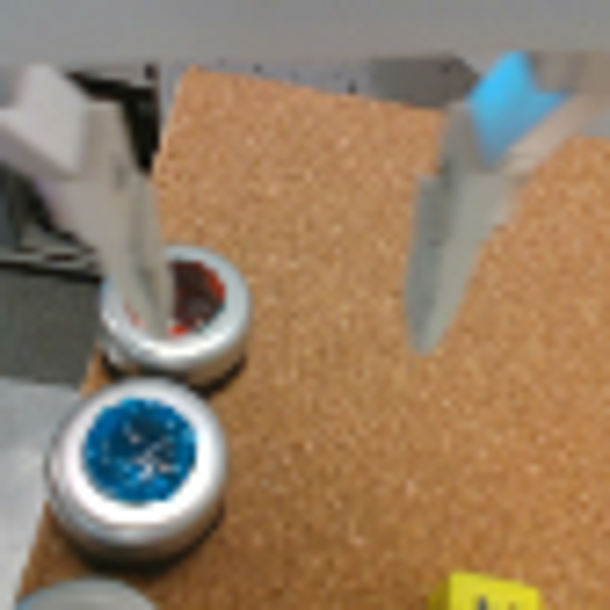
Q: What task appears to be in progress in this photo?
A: A two-fingered gripper appears to be positioned over a board to handle the small objects resting there.
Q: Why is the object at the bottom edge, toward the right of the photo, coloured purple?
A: That object is not purple; it is yellow.
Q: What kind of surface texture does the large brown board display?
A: A speckled, cork-like texture
Q: Estimate the camera's range to the yellow block located at (475, 591).
A: 28.2 cm
Q: Is it the spot at pixel (301, 112) or the spot located at (497, 591) that's farther from the camera?
A: the spot at pixel (301, 112)
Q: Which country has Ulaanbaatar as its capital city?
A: Mongolia
